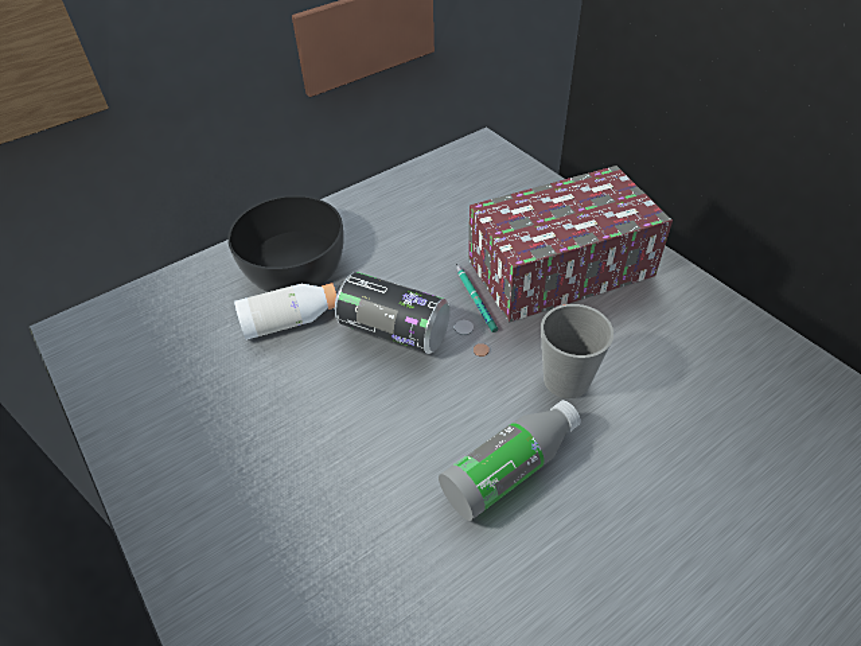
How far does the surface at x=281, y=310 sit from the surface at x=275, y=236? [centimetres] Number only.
18.9
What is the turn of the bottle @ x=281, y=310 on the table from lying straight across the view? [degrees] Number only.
20
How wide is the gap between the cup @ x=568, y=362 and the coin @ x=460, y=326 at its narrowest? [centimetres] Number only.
10.0
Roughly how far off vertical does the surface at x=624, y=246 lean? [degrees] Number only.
0
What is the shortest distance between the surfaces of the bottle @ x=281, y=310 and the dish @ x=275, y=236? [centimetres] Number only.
1.3
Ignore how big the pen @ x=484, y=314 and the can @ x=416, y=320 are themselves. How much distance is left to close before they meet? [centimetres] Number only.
4.7
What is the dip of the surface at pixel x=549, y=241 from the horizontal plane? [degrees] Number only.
0
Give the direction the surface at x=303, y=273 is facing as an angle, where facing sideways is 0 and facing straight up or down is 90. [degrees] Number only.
6
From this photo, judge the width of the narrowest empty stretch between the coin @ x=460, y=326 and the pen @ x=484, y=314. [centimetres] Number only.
1.5
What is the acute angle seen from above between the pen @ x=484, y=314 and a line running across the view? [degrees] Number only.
70
